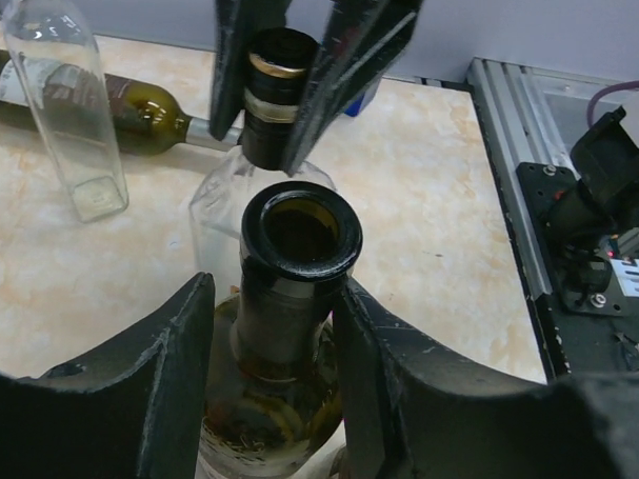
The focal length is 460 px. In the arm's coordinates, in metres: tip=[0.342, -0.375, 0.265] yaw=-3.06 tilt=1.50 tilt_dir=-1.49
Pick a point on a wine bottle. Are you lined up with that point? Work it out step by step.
Wine bottle: pixel (154, 125)
Where the gripper would land if lowered straight down: (271, 285)
Gap right in the image ≈ -0.111 m
Gap up in the image ≈ 0.281 m
Image right, in the arm's axes = (cos(yaw), sin(yaw)) = (cos(-3.06), sin(-3.06)) = (-0.997, -0.082)
Image up, in the arm's axes = (-sin(yaw), cos(yaw)) = (0.082, -0.997)
Move = gap right × image right + gap up × image up = -0.111 × (-0.997, -0.082) + 0.281 × (0.082, -0.997) = (0.134, -0.271) m
Target = tip + move = (0.342, -0.375) + (0.134, -0.271) = (0.476, -0.646) m
Length of the move = √(0.134² + (-0.271)²) = 0.302 m
Lined up (within 0.02 m)? 0.302 ≥ 0.02, so no
